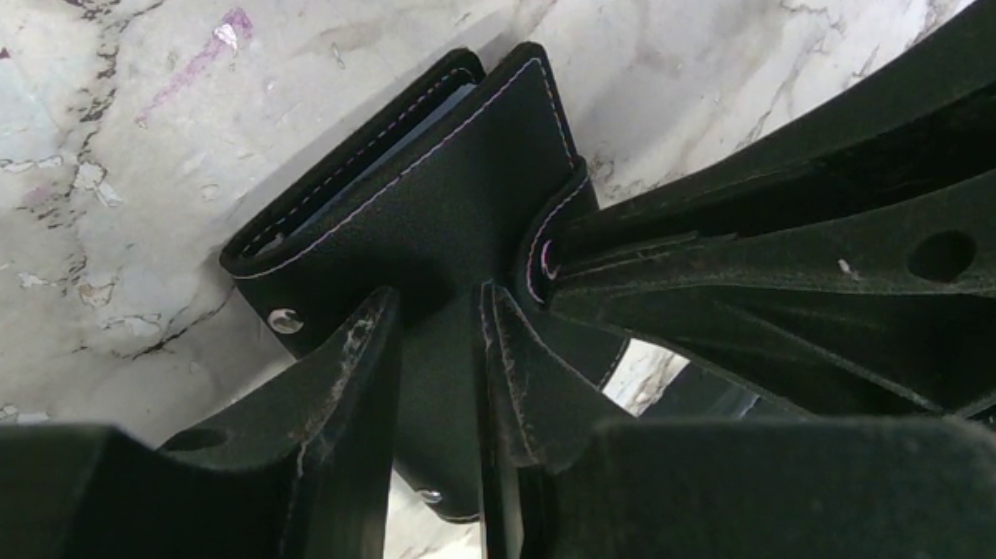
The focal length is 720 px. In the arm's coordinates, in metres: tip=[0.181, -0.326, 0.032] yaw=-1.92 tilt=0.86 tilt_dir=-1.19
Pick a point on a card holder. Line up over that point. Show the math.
Card holder: pixel (429, 194)
Where the gripper would land: (417, 289)
Offset right in the picture ≈ 0.003 m
Offset up in the picture ≈ 0.021 m
Picture right, in the arm's axes = (cos(yaw), sin(yaw)) = (cos(-1.92), sin(-1.92)) = (-0.342, -0.940)
Picture up, in the arm's axes = (-sin(yaw), cos(yaw)) = (0.940, -0.342)
Move = offset right · picture right + offset up · picture up = 0.003 · (-0.342, -0.940) + 0.021 · (0.940, -0.342) = (0.019, -0.010) m
Goal = tip + move = (0.181, -0.326) + (0.019, -0.010) = (0.200, -0.336) m
Length of the move = √(0.019² + (-0.010)²) = 0.021 m
Lined up before the move (within 0.02 m)? 0.021 ≥ 0.02, so no
